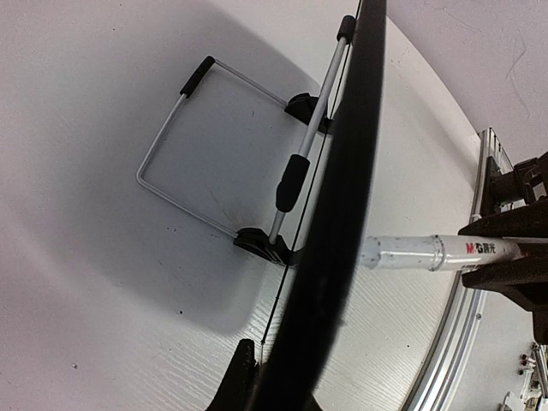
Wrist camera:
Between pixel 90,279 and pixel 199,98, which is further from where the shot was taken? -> Pixel 199,98, by depth.
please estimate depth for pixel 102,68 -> 23.0cm from the camera.
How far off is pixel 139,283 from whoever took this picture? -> I'd say 20.4cm.
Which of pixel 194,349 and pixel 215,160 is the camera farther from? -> Pixel 215,160 lies farther out.
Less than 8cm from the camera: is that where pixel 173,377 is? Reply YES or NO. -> NO
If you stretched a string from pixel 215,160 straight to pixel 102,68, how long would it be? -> My estimate is 14.7cm.
